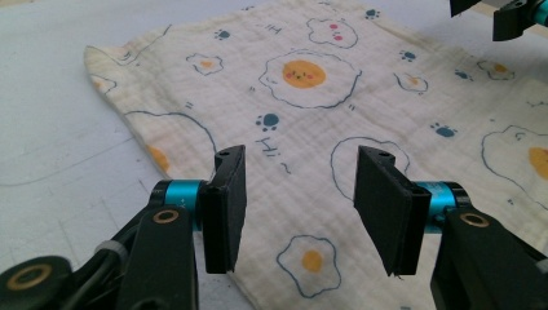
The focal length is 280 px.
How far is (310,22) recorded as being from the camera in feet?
0.946

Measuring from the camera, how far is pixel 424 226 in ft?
0.230

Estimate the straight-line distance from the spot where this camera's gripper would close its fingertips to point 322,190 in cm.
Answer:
4.8

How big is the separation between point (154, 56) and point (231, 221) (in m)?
0.199

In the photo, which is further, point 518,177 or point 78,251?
point 518,177

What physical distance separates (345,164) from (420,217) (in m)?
0.101

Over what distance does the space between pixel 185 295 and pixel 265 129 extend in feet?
0.466

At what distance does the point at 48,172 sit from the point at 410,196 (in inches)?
6.90

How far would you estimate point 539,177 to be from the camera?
0.576 feet

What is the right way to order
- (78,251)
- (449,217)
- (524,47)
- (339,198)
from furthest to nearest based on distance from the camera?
1. (524,47)
2. (339,198)
3. (78,251)
4. (449,217)

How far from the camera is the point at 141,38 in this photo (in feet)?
0.797

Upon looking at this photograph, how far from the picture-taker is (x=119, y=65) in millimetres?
216

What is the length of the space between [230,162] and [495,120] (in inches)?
8.62

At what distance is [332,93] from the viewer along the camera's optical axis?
0.214 m

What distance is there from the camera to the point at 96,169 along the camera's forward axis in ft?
0.502

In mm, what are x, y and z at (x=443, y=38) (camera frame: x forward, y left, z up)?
(292, -178, 123)

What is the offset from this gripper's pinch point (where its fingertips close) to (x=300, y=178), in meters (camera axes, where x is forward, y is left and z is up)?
(0.047, -0.005, -0.006)

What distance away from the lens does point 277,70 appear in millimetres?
228

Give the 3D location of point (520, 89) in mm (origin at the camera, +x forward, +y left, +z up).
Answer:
(240, -212, 56)

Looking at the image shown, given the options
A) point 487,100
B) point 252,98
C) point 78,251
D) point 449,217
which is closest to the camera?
point 449,217

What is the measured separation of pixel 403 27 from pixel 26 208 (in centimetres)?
34.8

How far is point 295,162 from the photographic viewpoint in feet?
0.551

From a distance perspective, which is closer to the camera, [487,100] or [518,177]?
[518,177]

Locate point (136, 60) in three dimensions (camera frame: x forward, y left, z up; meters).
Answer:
(0.222, 0.110, 0.076)

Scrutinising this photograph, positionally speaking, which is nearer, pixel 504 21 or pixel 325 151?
pixel 325 151

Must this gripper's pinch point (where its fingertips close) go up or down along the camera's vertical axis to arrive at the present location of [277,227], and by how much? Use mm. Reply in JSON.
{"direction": "down", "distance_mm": 29}

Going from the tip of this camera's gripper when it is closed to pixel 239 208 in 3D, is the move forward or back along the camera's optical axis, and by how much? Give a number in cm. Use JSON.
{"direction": "back", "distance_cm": 2.6}
